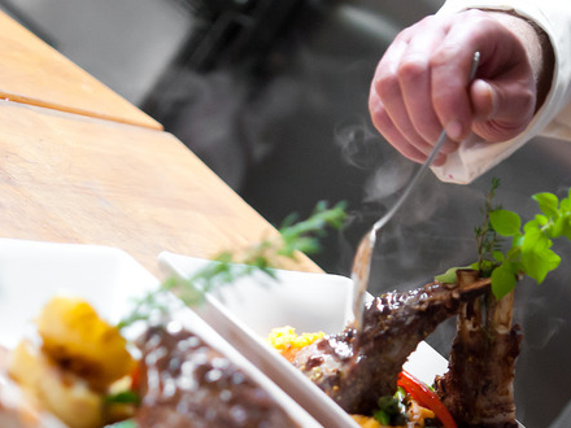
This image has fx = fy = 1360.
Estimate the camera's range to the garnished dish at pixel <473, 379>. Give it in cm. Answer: 80.0
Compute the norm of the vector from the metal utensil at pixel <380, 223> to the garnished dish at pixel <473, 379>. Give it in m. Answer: 0.115
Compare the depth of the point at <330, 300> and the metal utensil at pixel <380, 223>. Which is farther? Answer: point at <330, 300>
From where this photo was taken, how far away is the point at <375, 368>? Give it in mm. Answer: 763
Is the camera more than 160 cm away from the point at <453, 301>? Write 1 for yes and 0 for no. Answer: 0
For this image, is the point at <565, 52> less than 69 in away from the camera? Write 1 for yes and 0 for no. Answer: 1
